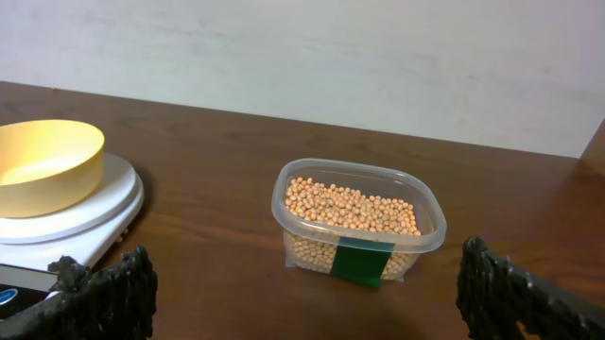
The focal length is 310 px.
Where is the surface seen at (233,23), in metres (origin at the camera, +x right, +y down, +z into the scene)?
(-0.116, -0.253, 0.533)

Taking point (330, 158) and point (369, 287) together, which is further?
point (330, 158)

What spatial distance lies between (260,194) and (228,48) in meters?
0.305

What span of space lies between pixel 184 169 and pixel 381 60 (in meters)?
0.384

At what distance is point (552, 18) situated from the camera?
50.4cm

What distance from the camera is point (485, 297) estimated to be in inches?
3.30

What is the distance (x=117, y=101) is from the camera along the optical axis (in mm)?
606

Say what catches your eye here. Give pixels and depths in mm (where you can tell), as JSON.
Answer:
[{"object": "scale", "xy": [90, 216], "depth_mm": 280}, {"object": "bowl", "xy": [43, 162], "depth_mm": 320}, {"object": "clear plastic container", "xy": [357, 219]}]

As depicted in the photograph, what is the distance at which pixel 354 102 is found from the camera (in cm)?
59.2

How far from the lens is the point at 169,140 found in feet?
1.621

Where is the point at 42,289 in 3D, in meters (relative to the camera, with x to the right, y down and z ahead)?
(-0.198, 0.093, 0.233)

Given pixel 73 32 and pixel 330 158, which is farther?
pixel 73 32

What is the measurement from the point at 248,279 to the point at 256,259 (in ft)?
0.081

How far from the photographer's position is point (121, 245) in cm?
30.3

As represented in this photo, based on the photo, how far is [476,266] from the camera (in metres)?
0.087

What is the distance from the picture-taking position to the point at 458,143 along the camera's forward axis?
60.8 cm

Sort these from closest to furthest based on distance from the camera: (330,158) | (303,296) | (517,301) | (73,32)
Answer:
(517,301)
(303,296)
(330,158)
(73,32)

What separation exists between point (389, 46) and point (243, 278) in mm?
457
